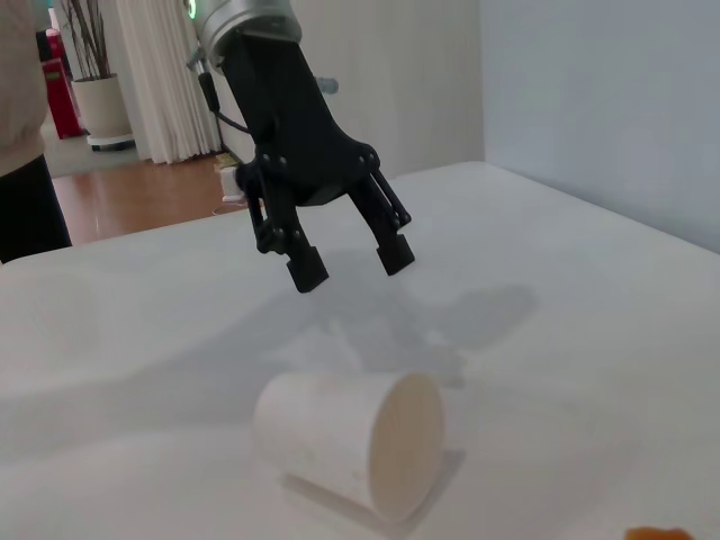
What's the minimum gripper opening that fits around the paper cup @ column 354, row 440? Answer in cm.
The paper cup @ column 354, row 440: about 5.9 cm.
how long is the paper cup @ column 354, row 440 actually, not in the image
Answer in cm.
Estimated 9.7 cm.
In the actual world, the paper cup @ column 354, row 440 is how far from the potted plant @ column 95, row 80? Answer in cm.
roughly 388.5 cm
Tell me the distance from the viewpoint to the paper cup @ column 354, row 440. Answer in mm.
The camera is 311 mm from the paper cup @ column 354, row 440.
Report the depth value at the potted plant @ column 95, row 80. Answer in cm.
Looks like 373.0 cm.
